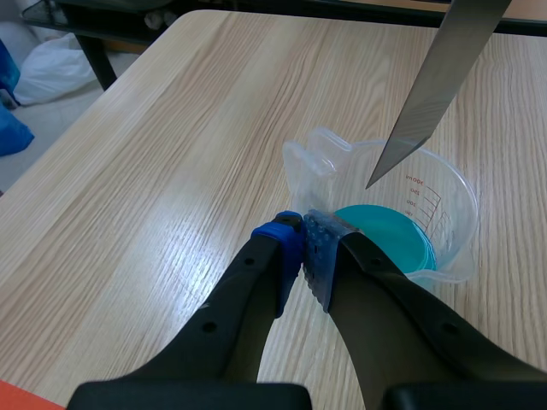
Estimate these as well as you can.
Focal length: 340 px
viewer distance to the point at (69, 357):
228 millimetres.
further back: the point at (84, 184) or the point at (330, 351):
The point at (84, 184).
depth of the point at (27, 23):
1044 millimetres.
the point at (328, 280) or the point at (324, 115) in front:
The point at (328, 280).
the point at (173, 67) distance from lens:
431 millimetres.
